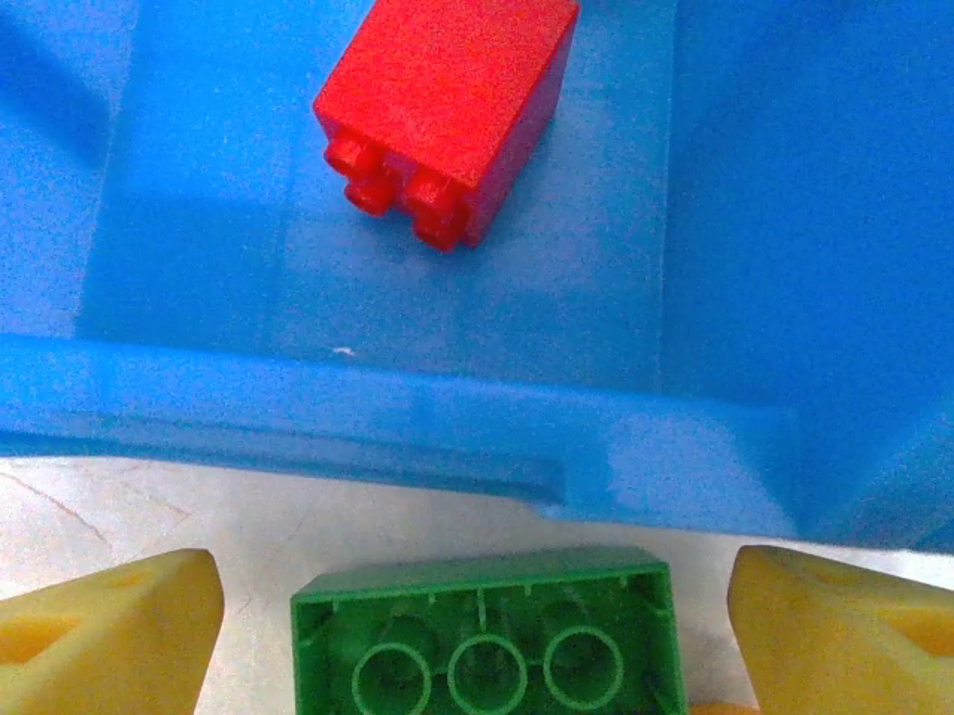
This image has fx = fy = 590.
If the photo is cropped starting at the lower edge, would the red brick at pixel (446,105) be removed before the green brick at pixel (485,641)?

no

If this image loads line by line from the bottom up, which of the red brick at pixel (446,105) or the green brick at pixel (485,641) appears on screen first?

the green brick

